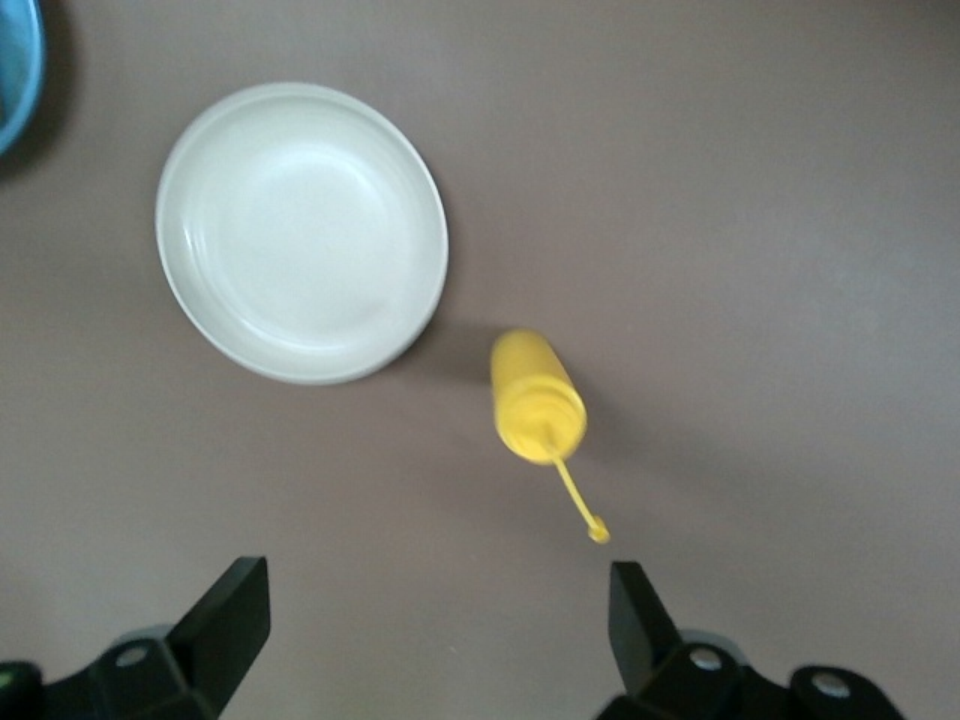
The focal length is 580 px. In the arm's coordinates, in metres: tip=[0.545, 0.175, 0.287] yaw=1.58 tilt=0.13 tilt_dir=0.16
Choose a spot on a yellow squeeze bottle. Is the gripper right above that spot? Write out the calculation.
Yellow squeeze bottle: pixel (537, 405)
Spot straight below the gripper: (458, 348)
Offset right in the image ≈ 0.043 m
Offset up in the image ≈ 0.001 m
Image right, in the arm's axes = (cos(yaw), sin(yaw)) = (cos(1.58), sin(1.58)) = (-0.009, 1.000)
Image up, in the arm's axes = (-sin(yaw), cos(yaw)) = (-1.000, -0.009)
Move = offset right × image right + offset up × image up = 0.043 × (-0.009, 1.000) + 0.001 × (-1.000, -0.009) = (-0.001, 0.043) m
New position = tip + move = (0.545, 0.175) + (-0.001, 0.043) = (0.544, 0.218) m
Distance to move = √((-0.001)² + 0.043²) = 0.043 m
Lined up (within 0.02 m)? 0.043 ≥ 0.02, so no
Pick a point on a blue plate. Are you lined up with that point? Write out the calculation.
Blue plate: pixel (27, 48)
Spot straight below the gripper: (458, 348)
Offset right in the image ≈ -0.275 m
Offset up in the image ≈ 0.209 m
Image right, in the arm's axes = (cos(yaw), sin(yaw)) = (cos(1.58), sin(1.58)) = (-0.009, 1.000)
Image up, in the arm's axes = (-sin(yaw), cos(yaw)) = (-1.000, -0.009)
Move = offset right × image right + offset up × image up = -0.275 × (-0.009, 1.000) + 0.209 × (-1.000, -0.009) = (-0.207, -0.277) m
New position = tip + move = (0.545, 0.175) + (-0.207, -0.277) = (0.338, -0.102) m
Distance to move = √((-0.207)² + (-0.277)²) = 0.346 m
Lined up (within 0.02 m)? 0.346 ≥ 0.02, so no
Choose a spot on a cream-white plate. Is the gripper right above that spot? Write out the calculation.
Cream-white plate: pixel (302, 225)
Spot straight below the gripper: (458, 348)
Offset right in the image ≈ -0.110 m
Offset up in the image ≈ 0.094 m
Image right, in the arm's axes = (cos(yaw), sin(yaw)) = (cos(1.58), sin(1.58)) = (-0.009, 1.000)
Image up, in the arm's axes = (-sin(yaw), cos(yaw)) = (-1.000, -0.009)
Move = offset right × image right + offset up × image up = -0.110 × (-0.009, 1.000) + 0.094 × (-1.000, -0.009) = (-0.093, -0.111) m
New position = tip + move = (0.545, 0.175) + (-0.093, -0.111) = (0.452, 0.064) m
Distance to move = √((-0.093)² + (-0.111)²) = 0.145 m
Lined up (within 0.02 m)? 0.145 ≥ 0.02, so no
